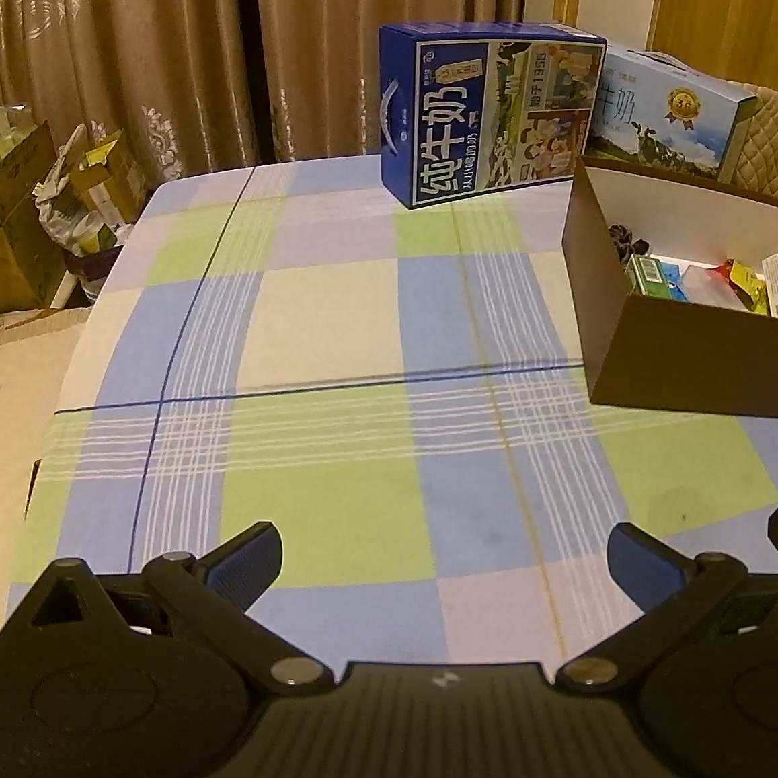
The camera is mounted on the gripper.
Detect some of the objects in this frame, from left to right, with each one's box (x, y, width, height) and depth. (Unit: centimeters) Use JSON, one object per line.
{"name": "brown cardboard box", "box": [70, 130, 75, 98], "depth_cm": 86.8}
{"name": "blue milk carton box", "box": [379, 22, 227, 186], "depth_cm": 51.4}
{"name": "blue milk carton box", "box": [588, 44, 170, 138], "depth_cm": 56.1}
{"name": "small green box", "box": [625, 256, 46, 43], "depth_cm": 44.0}
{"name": "yellow snack packet", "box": [730, 260, 39, 55], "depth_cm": 49.3}

